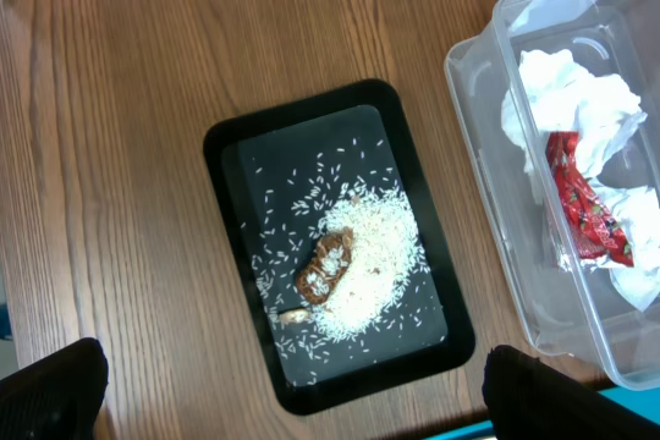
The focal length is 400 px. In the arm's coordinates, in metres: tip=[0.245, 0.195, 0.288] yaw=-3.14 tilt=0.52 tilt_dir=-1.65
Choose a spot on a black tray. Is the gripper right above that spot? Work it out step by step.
Black tray: pixel (264, 144)
Where the gripper would land: (282, 275)
Error right in the image ≈ -0.020 m
Error up in the image ≈ 0.130 m
Image right, in the arm's axes = (cos(yaw), sin(yaw)) = (cos(-3.14), sin(-3.14)) = (-1.000, -0.002)
Image up, in the arm's axes = (-sin(yaw), cos(yaw)) = (0.002, -1.000)
Move = error right * image right + error up * image up = -0.020 * (-1.000, -0.002) + 0.130 * (0.002, -1.000) = (0.020, -0.130) m
New position = tip + move = (0.245, 0.195) + (0.020, -0.130) = (0.265, 0.065) m
Length of the move = sqrt(0.020^2 + (-0.130)^2) = 0.132 m
Lined up (within 0.02 m)? 0.132 >= 0.02, so no
